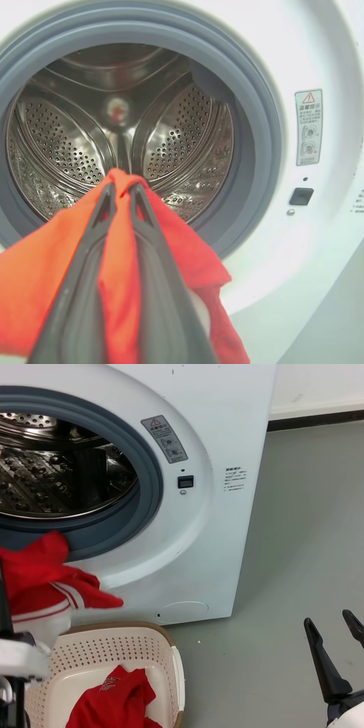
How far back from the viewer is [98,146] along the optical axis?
0.64 metres

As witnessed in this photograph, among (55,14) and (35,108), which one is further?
(35,108)

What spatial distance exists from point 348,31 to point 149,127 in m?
0.48

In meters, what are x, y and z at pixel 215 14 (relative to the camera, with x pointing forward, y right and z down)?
(0.209, 0.028, -0.139)

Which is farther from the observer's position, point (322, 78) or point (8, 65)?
point (322, 78)

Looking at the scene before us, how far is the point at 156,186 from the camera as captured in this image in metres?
0.70

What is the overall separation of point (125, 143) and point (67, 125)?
161 mm

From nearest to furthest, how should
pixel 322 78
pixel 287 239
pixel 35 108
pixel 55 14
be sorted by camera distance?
pixel 55 14 → pixel 322 78 → pixel 287 239 → pixel 35 108

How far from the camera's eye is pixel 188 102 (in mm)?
648

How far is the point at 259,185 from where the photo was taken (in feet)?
0.99

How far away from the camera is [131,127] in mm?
638

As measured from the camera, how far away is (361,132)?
27.7 centimetres

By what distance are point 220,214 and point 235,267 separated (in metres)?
0.08

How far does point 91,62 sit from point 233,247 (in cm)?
49.0

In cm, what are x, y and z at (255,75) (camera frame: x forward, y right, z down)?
(23.8, 6.5, -9.7)

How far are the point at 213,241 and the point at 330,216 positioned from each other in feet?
0.45

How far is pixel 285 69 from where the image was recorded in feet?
0.81

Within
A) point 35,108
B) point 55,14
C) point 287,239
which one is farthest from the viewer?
point 35,108

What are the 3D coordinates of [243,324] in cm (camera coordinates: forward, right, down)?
(39.9, 9.1, 21.3)

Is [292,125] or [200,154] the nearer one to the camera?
[292,125]

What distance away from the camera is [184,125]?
0.68 metres

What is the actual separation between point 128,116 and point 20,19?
0.45 meters

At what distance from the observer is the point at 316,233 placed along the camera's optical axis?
342mm
